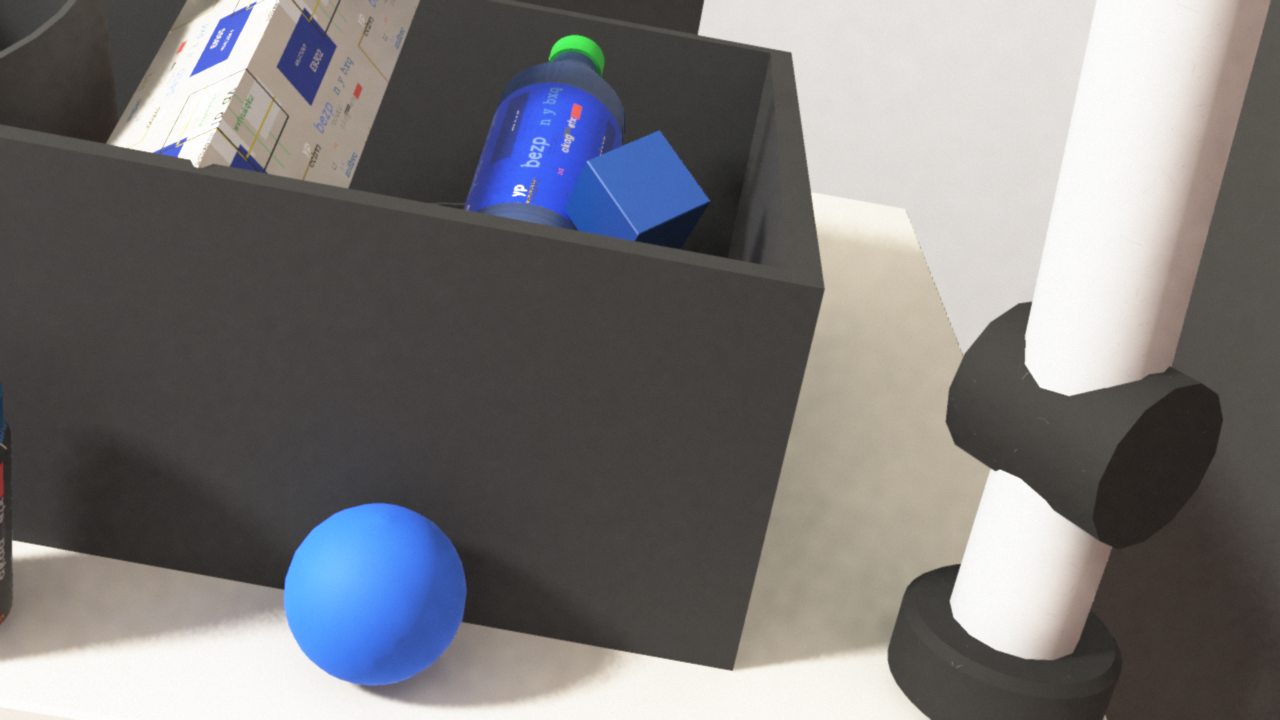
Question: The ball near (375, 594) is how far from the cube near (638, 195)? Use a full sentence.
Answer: Measured in 3D, the distance from the cube near (638, 195) to the ball near (375, 594) is 21.2 centimetres.

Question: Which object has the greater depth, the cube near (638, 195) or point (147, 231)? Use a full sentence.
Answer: Checking the cube near (638, 195) against point (147, 231), the farther from the camera turns out to be the cube near (638, 195).

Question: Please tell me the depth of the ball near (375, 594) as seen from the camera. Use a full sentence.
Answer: Measured from the camera, the ball near (375, 594) is 50.8 centimetres away.

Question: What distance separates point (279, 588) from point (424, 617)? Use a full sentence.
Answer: From point (279, 588) to point (424, 617) it is 10.1 centimetres.

